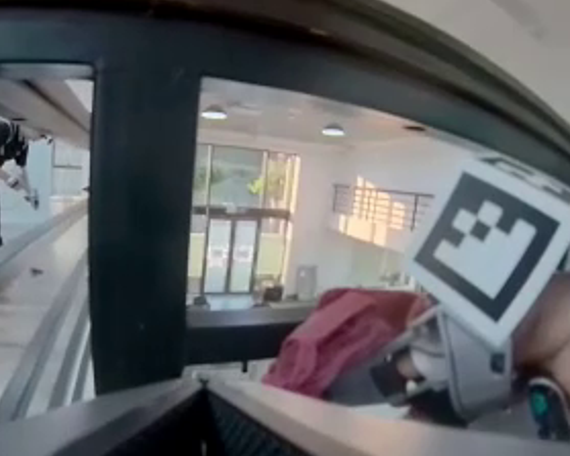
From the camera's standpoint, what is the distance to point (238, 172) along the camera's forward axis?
7842 mm

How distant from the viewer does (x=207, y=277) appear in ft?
25.79

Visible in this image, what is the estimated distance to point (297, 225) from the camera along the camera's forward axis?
870.0cm

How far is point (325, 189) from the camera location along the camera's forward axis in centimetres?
892.5

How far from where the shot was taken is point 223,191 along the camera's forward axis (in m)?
7.72

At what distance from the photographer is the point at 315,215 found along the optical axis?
8922 mm

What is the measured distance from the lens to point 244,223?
26.765 ft
